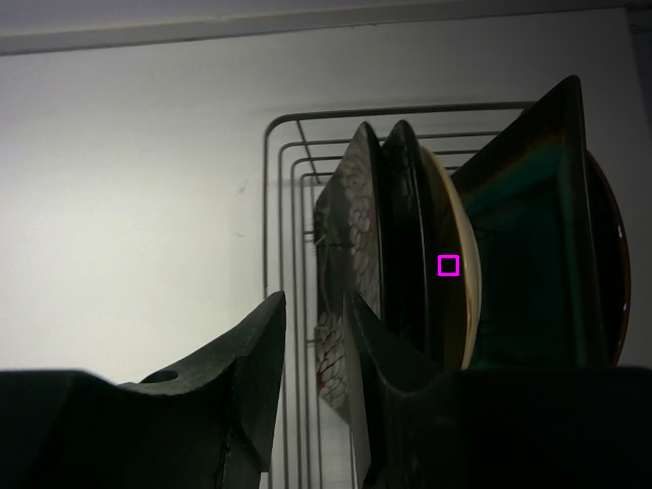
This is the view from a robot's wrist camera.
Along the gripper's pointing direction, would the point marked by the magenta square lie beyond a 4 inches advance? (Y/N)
N
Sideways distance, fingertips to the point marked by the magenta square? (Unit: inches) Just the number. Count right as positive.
2.9
